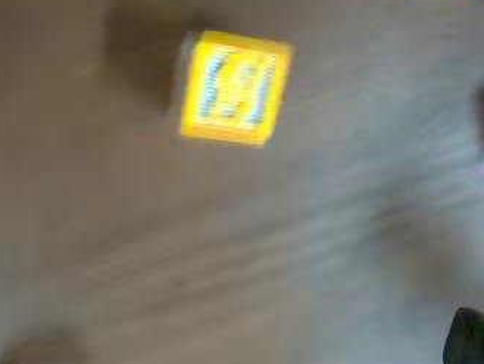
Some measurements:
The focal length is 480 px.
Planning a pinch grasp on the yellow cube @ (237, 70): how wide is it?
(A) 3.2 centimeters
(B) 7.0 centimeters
A
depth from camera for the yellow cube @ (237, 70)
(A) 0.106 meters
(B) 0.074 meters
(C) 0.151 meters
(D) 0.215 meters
C
